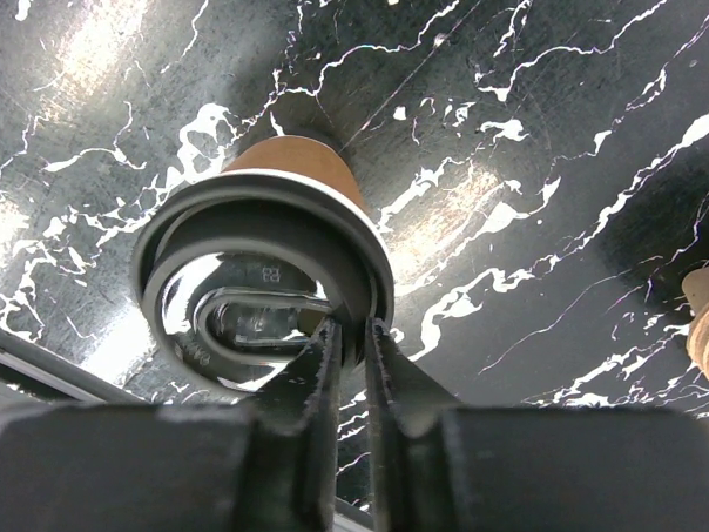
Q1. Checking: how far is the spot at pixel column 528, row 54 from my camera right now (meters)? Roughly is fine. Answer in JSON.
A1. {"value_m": 0.21}

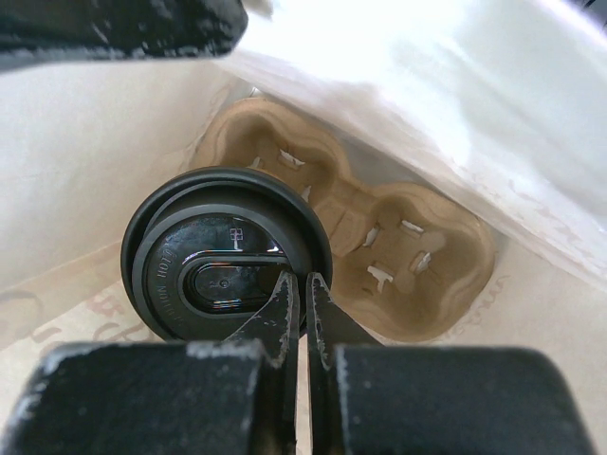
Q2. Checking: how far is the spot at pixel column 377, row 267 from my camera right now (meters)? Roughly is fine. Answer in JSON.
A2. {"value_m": 0.30}

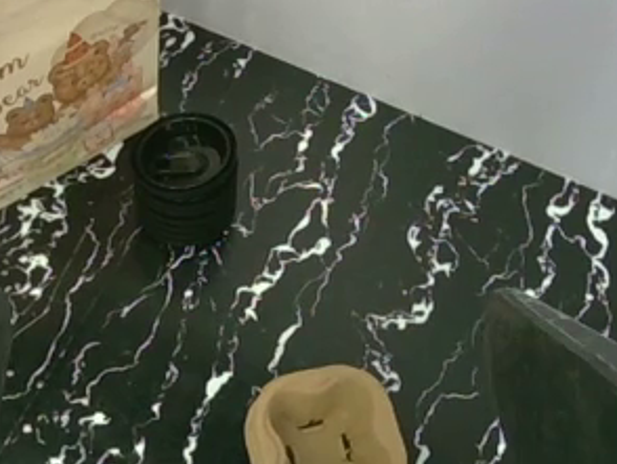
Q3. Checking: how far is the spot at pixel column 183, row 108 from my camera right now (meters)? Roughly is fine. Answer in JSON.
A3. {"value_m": 0.82}

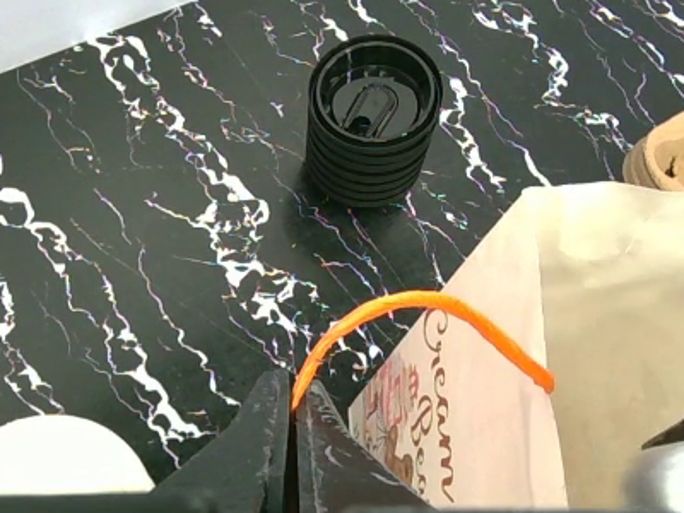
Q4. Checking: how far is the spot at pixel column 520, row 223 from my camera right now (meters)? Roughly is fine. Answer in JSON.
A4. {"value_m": 0.22}

